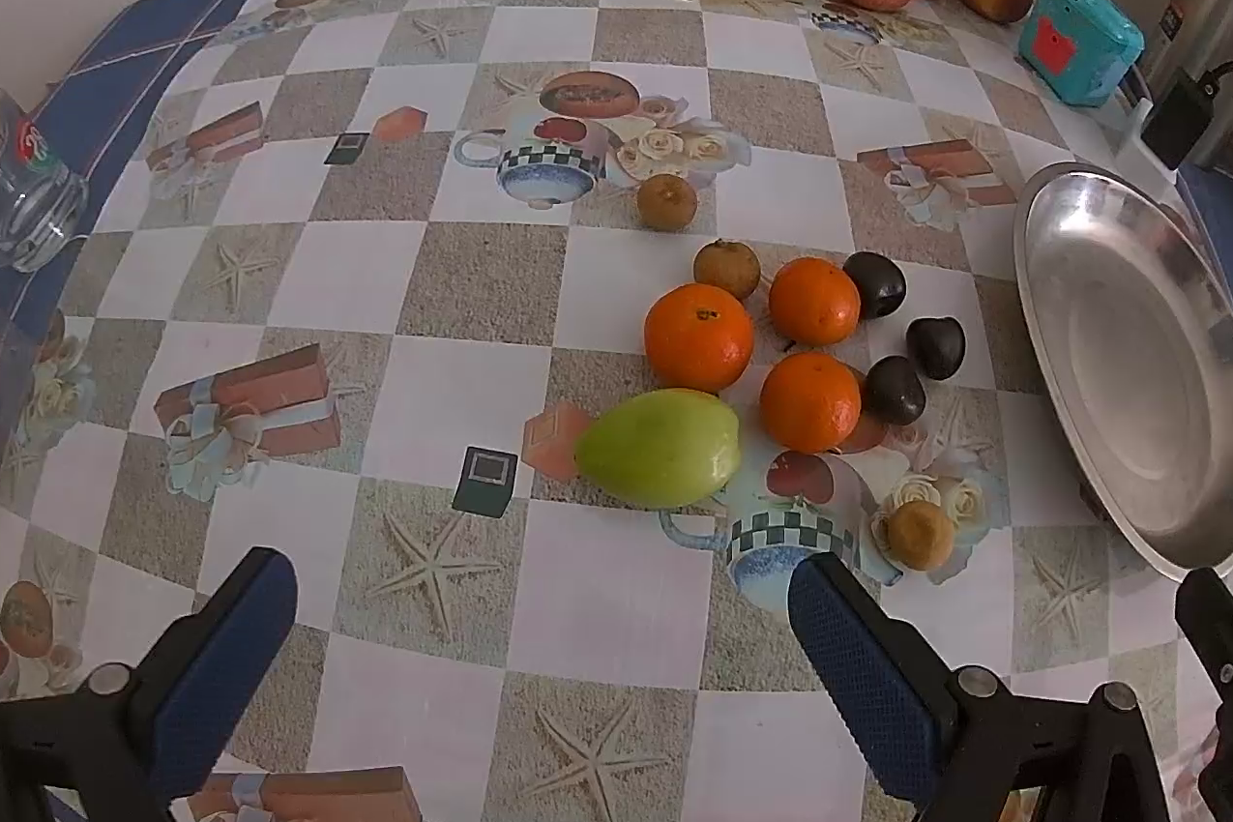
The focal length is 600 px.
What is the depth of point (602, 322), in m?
0.238
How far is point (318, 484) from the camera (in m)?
0.221
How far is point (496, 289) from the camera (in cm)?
25.0
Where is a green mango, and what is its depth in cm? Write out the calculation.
Location: (660, 448)
Edges: (573, 449), (740, 449)
Span in pixels = 740 - 573 = 167 px
True span: about 5.4 cm
Depth = focal length * true span / span in pixels = 600 * 5.4 / 167 = 19.4 cm
